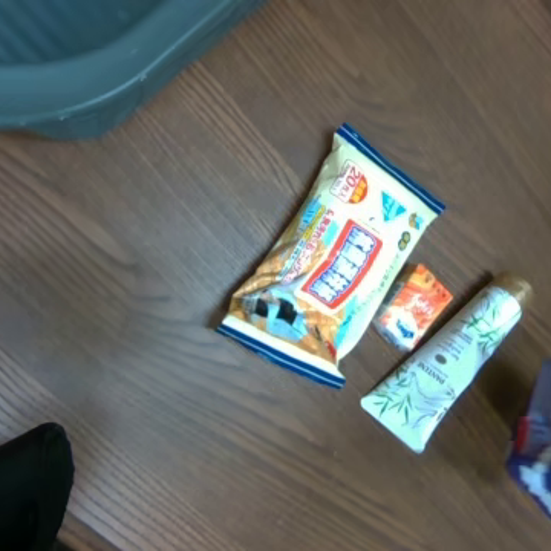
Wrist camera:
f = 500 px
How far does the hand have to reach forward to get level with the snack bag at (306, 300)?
334 millimetres
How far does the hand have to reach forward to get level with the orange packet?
366 millimetres
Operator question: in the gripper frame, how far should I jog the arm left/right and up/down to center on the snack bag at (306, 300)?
16 millimetres to the left, 151 millimetres down
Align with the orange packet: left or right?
right
